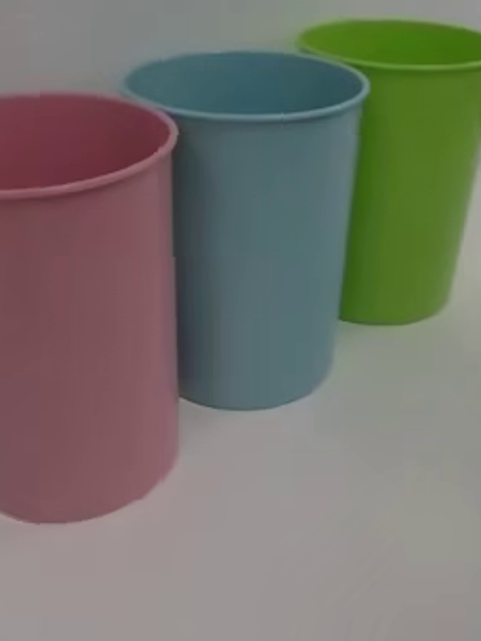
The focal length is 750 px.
The pink bin seen at 42,305 sits thirty-eight centimetres from the camera.
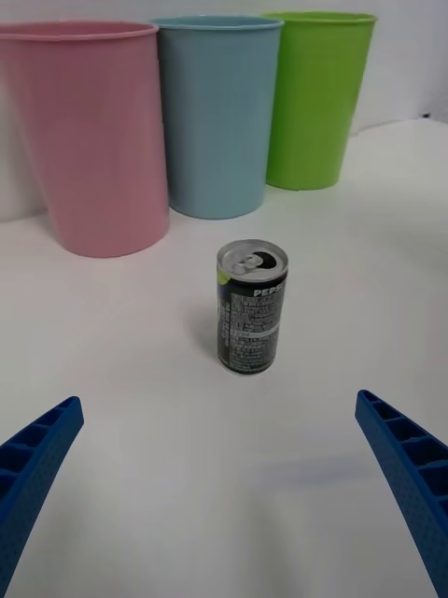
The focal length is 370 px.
The point at 104,460 sits twenty-six centimetres from the camera.
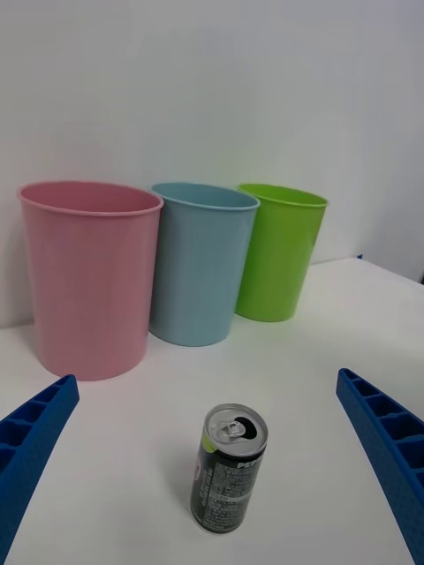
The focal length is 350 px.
The small silver-grey aluminum can seen at 228,481 sits twenty-seven centimetres from the camera.
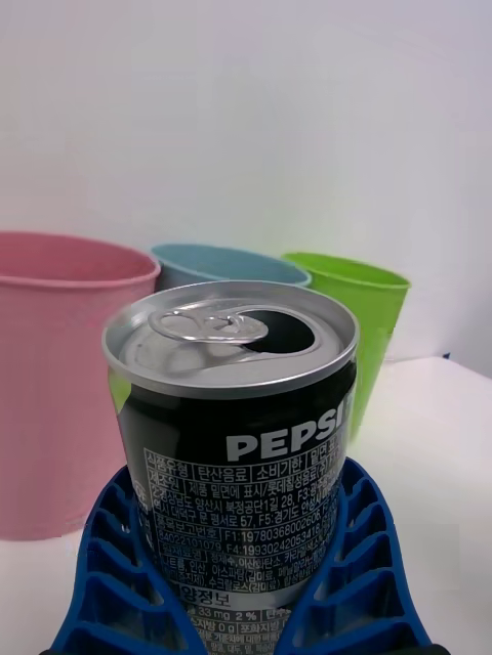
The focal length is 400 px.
The point at 383,77 sits fifty-two centimetres from the camera.
